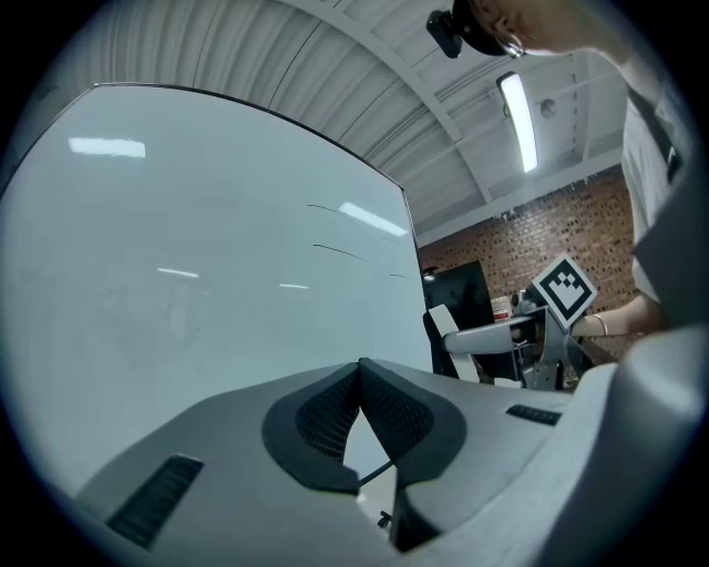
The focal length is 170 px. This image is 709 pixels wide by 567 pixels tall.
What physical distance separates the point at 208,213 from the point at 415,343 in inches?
18.61

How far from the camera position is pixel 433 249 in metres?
2.42

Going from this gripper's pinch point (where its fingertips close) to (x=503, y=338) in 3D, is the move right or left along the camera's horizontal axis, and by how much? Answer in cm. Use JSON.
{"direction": "right", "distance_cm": 13.8}

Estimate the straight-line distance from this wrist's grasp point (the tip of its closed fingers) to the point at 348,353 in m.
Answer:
0.17

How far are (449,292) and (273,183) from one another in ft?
5.59

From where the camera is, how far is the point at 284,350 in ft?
0.67

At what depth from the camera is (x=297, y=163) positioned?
28.9 cm

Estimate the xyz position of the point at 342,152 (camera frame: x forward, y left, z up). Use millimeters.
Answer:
(402, 37, 372)

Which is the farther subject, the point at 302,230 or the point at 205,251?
the point at 302,230

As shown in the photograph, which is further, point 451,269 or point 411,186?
point 411,186

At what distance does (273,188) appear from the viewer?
0.24 m

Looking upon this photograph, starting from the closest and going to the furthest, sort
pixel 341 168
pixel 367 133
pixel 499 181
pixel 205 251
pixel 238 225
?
pixel 205 251
pixel 238 225
pixel 341 168
pixel 367 133
pixel 499 181

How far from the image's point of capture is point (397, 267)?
411 mm

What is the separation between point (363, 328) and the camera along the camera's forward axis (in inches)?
11.66

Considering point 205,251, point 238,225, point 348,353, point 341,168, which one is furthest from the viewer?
point 341,168

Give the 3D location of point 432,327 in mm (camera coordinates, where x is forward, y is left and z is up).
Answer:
(191, -94, -54)

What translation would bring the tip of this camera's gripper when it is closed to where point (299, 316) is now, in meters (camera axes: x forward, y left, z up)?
(0.118, 0.088, 0.006)

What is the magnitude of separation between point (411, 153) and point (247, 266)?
6.133ft

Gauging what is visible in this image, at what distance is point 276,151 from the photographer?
0.26 metres

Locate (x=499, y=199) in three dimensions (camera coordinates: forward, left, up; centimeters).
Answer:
(170.4, -193.2, 112.6)

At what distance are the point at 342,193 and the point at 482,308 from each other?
154.4cm

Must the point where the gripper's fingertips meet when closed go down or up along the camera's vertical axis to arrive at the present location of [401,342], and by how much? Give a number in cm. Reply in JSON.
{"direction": "down", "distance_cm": 7.9}

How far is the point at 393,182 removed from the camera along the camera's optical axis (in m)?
0.55

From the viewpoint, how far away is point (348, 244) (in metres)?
0.32

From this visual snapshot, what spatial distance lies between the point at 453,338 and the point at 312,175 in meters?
0.38

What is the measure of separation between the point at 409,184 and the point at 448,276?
1163mm

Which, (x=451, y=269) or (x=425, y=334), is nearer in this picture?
(x=425, y=334)
